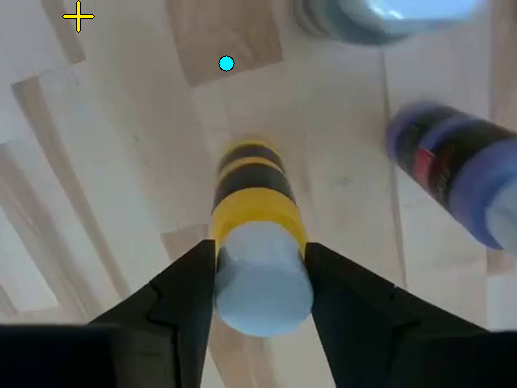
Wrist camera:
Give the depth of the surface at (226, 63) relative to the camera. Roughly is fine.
16 cm.
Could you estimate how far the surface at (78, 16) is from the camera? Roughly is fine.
15 cm.
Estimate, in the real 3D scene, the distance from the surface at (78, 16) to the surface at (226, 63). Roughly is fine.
7 cm.
